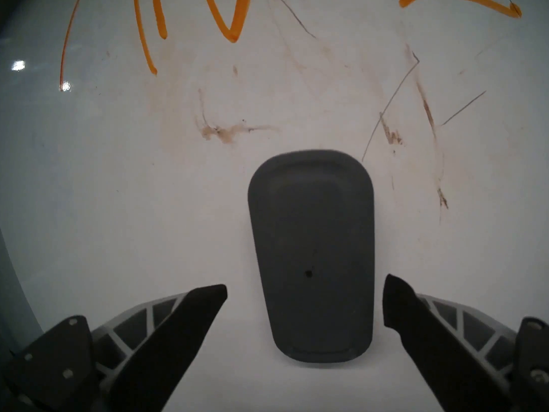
Let's figure out how wide the grey eraser located at [313, 255] is. roughly 59 mm
The grey eraser located at [313, 255] — depth? roughly 120 mm
